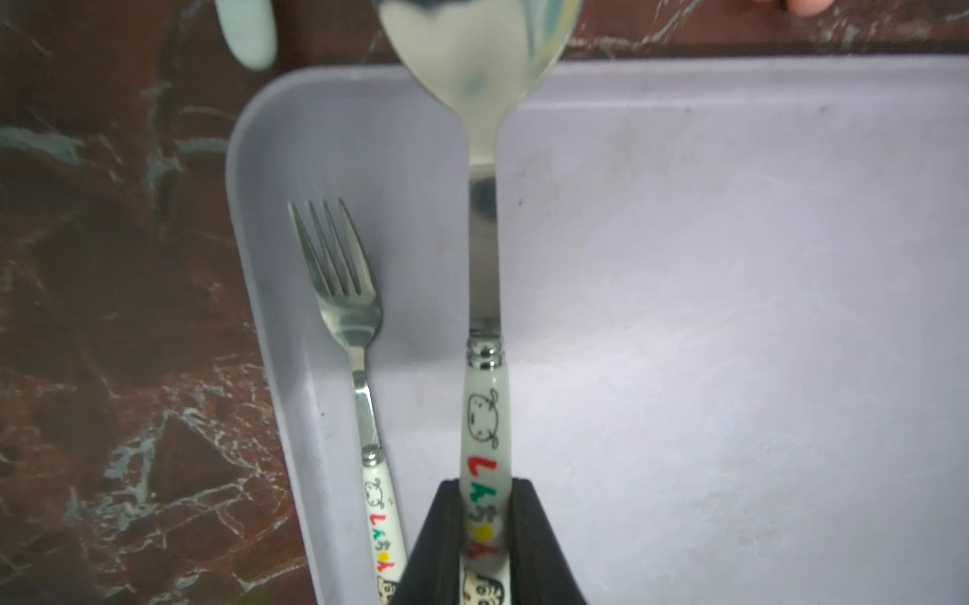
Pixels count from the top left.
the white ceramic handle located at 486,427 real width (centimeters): 1.2
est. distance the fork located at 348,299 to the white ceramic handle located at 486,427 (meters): 0.077
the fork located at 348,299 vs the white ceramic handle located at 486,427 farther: fork
